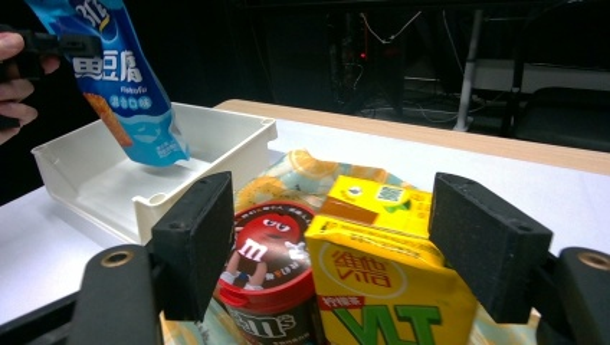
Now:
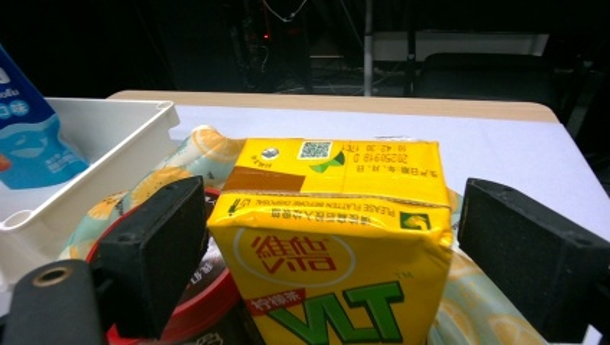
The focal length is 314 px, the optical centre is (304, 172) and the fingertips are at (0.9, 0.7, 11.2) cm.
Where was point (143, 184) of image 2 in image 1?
[247, 187]
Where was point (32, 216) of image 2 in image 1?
[166, 198]
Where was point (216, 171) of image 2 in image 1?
[303, 185]
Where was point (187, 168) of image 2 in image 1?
[281, 179]
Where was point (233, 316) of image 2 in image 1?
[305, 307]
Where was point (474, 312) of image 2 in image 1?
out of view
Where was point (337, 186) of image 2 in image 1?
[401, 226]
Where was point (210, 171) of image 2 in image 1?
[298, 184]
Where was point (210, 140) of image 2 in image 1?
[302, 159]
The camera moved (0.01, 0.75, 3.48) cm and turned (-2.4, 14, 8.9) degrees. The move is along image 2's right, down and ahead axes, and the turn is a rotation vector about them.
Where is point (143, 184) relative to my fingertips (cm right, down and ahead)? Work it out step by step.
Match in image 1: (247, 187)
Lens distortion: small, but the shift is too small to rely on once the turn is undone
Depth by eye ~ 19.7 cm
Right of the camera = (x - centre x) * depth / focal length = (143 - 304) * 19.7 / 314 = -10.1 cm
Down from the camera = (y - centre y) * depth / focal length = (184 - 172) * 19.7 / 314 = 0.8 cm
Offset = (right, down, depth) - fingertips = (-10.1, 0.8, 19.7) - (0.9, 0.7, 11.2) = (-11.0, 0.1, 8.5) cm
Is that point where the fingertips would close? no
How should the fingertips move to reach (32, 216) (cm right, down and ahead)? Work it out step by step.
Match in image 1: (166, 198)
Lens distortion: small
Corrected for the turn = (166, 198) rotated by (2.4, -14, -8.9) degrees = (68, 218)
Shift in x = 68 - 32 = 36 px
Pixels from centre = 68 - 304 = -236 px
Depth = (focal length * move right - pixels from centre * move ahead) / shift = (314 * 0.01 - (-236) * 3.48) / 36 = (3.14 - (-821.28)) / 36 = 824.42 / 36 = 22.9 cm
Right of the camera ~ -20.1 cm
Down from the camera ~ 3.3 cm
Offset = (right, down, depth) - fingertips = (-20.1, 3.3, 22.9) - (0.9, 0.7, 11.2) = (-21.0, 2.6, 11.7) cm
Is that point where the fingertips would close? no
